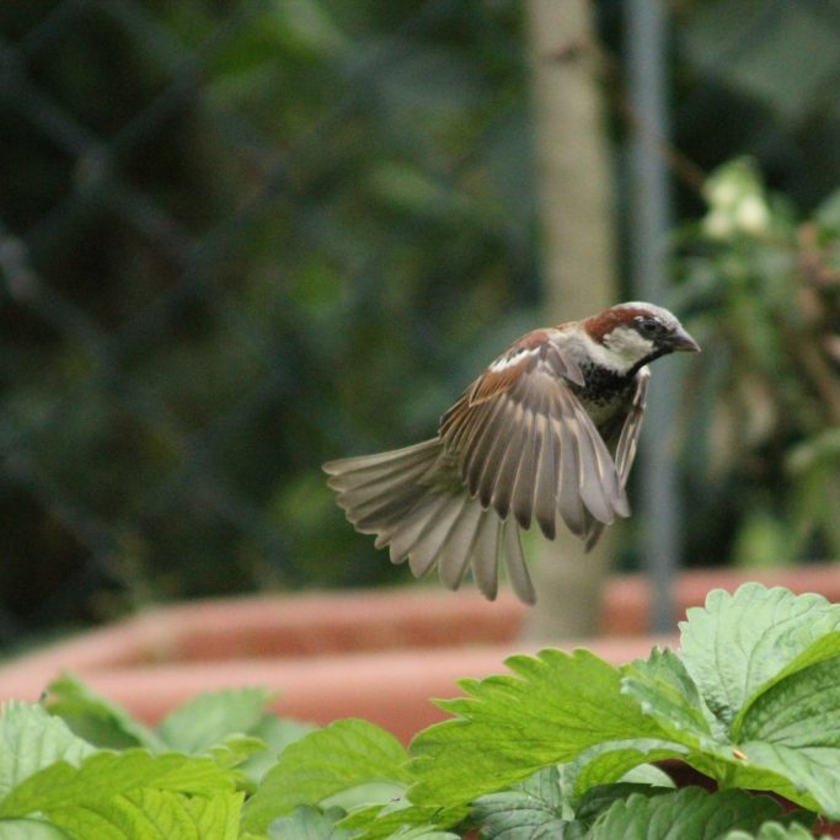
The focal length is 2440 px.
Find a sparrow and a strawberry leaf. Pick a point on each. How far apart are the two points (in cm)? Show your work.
Sparrow: at (517, 453), depth ≈ 88.7 cm
Strawberry leaf: at (525, 726), depth ≈ 68.8 cm
Offset across the image ≈ 7.5 cm
Depth offset = 88.7 - 68.8 = 19.9 cm
Distance = √(offset across the image² + depth offset²) = √(7.5² + 19.9²) = 21.3 cm
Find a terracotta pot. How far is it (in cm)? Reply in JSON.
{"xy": [476, 636], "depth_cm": 143.5}
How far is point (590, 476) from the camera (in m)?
0.860
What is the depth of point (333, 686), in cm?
110.9
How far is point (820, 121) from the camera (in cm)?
176.7
